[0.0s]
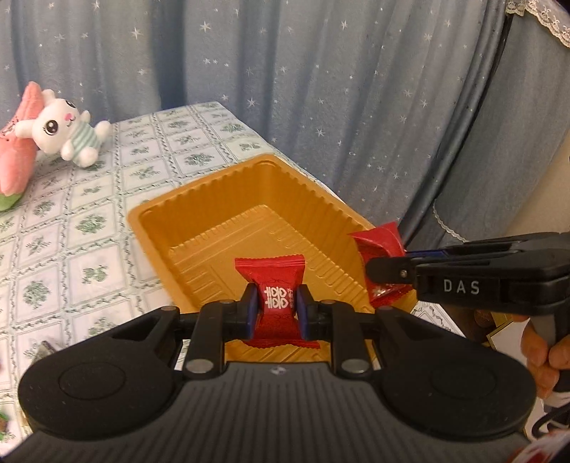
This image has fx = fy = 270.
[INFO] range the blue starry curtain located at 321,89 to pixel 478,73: 0.68 metres
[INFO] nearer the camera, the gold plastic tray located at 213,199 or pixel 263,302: Pixel 263,302
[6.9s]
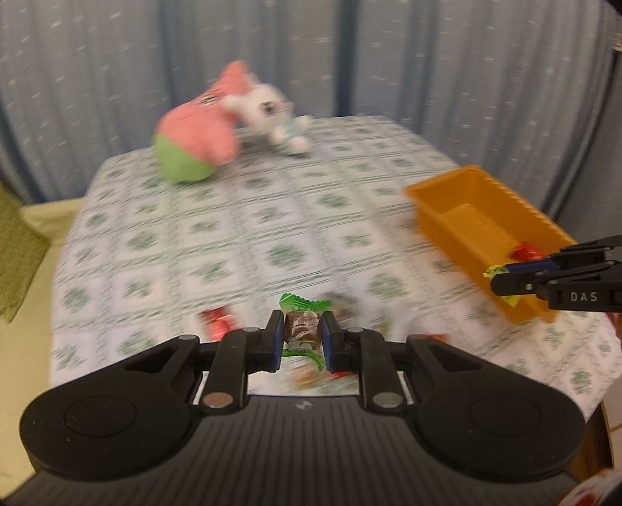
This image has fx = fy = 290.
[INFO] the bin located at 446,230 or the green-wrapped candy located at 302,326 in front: The green-wrapped candy
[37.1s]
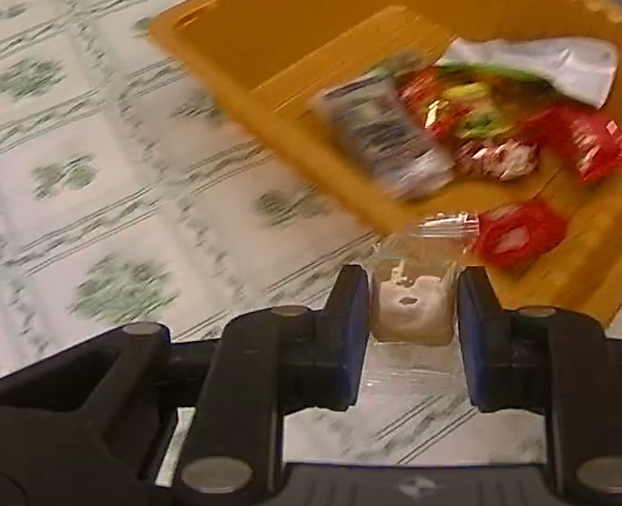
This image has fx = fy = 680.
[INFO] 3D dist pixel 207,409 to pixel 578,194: 0.32 metres
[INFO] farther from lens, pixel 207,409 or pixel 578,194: Pixel 578,194
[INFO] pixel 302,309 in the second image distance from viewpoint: 0.15 metres
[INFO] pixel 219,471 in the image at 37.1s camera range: 0.07 metres
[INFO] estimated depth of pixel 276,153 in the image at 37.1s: 0.36 metres
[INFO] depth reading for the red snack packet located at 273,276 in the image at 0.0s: 0.15 metres
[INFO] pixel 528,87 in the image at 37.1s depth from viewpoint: 0.37 metres
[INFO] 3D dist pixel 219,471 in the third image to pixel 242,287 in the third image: 0.26 metres
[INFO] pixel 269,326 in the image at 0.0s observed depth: 0.13 metres
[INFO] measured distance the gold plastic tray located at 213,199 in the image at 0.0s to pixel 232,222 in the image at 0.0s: 0.04 metres
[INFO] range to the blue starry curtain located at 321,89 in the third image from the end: 0.74 metres
